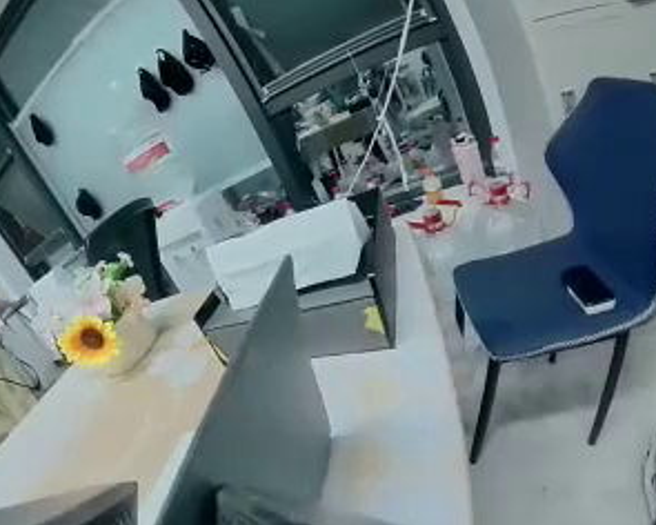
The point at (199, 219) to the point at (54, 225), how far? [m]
1.93 meters

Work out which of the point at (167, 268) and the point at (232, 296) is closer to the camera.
the point at (232, 296)

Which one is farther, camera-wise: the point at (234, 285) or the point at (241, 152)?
the point at (241, 152)

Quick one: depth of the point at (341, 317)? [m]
0.33 meters

